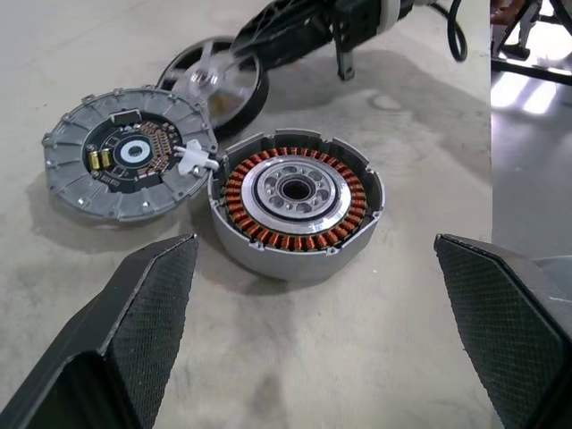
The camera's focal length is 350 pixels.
(1) Where along the depth axis is the point at (164,383), counting from the camera?
Solution: 7.7 cm
(2) Let me know the depth of the point at (341,84).
Solution: 31.5 cm
(3) I need the actual distance from the point at (205,387) to the point at (398,185), not the on-screen one.
Solution: 17.0 cm
